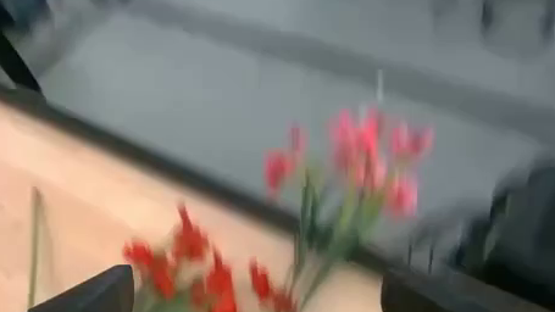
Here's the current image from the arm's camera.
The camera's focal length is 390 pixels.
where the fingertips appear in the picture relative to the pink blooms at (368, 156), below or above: below
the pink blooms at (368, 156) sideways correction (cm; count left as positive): -12
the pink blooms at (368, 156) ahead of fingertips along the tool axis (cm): 26
